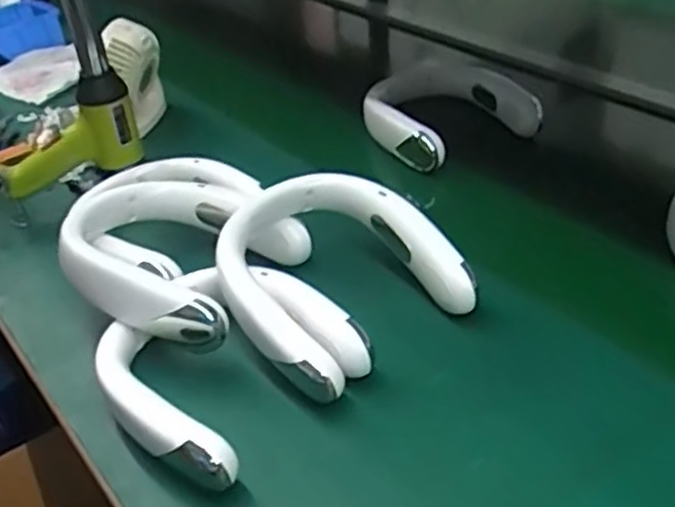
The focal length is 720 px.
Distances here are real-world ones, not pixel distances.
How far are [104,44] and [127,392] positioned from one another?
0.473 m

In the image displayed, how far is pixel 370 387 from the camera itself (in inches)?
23.60

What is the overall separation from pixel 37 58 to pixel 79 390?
0.623 metres

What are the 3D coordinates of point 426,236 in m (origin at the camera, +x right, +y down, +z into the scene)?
(0.080, -0.015, 0.651)

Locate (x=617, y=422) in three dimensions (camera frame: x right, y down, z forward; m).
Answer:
(0.232, 0.140, 0.600)

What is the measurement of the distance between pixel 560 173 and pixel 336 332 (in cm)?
62.6

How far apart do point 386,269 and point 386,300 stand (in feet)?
0.107

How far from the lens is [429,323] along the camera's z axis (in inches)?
26.53

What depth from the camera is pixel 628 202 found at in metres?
1.122

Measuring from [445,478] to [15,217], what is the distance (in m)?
0.544

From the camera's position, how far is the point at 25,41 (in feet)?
3.572

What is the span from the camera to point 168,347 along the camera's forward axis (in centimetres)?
64.3

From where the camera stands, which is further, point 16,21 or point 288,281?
point 16,21

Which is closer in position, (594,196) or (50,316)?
(50,316)

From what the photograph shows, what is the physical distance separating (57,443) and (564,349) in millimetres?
569

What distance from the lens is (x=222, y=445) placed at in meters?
0.516

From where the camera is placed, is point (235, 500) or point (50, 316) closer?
point (235, 500)

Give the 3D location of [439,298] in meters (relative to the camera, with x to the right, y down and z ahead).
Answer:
(0.091, 0.041, 0.646)

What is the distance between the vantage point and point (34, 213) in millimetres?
804

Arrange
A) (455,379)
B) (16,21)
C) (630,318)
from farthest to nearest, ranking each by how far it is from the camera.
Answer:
(16,21)
(630,318)
(455,379)

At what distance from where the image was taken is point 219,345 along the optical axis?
611mm

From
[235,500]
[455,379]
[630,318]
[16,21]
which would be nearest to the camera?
[235,500]

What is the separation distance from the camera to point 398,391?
596 mm
